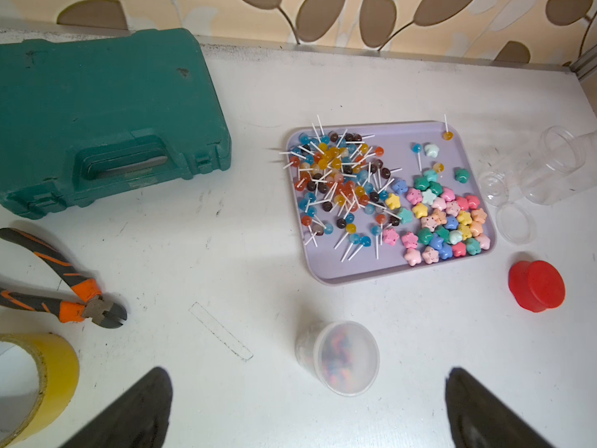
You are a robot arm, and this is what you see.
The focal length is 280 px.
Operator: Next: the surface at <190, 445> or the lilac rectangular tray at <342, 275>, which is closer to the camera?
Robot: the surface at <190, 445>
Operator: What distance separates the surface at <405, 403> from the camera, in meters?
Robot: 0.332m
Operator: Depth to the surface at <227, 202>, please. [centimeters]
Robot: 37.4cm
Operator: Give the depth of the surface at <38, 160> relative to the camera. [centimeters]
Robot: 29.7cm
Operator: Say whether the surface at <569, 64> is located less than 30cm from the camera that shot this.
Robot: no
